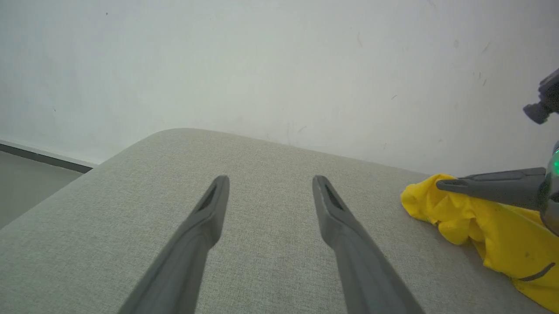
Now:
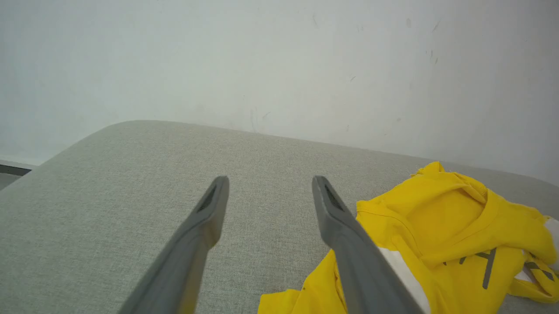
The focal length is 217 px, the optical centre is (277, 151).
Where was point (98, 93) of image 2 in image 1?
[148, 100]
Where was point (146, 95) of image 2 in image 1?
[192, 104]
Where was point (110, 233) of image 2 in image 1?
[167, 236]
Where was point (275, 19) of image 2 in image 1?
[319, 38]
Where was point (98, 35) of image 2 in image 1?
[154, 49]
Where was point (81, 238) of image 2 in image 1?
[142, 237]
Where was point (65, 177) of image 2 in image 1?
[125, 178]
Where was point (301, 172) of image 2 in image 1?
[342, 191]
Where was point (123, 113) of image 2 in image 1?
[169, 119]
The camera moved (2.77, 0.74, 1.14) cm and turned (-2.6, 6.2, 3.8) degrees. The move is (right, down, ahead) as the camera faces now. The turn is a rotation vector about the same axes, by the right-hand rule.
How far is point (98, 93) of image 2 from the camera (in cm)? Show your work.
Same point in image 1: (148, 100)
Lens distortion: too large to triangulate
Depth ≈ 57.2 cm
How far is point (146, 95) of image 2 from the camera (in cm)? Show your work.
Same point in image 1: (192, 104)
Lens distortion: small
Corrected for the turn = (192, 104) rotated by (2.6, -6.2, -3.8) degrees = (159, 98)
Disparity in x = 159 - 146 = 13 px
Pixels from centre = 159 - 277 = -118 px
Depth = (focal length * move right - pixels from centre * move ahead) / disparity = (217 * 2.77 - (-118) * 1.14) / 13 = (601.09 - (-134.52)) / 13 = 735.61 / 13 = 56.6 cm
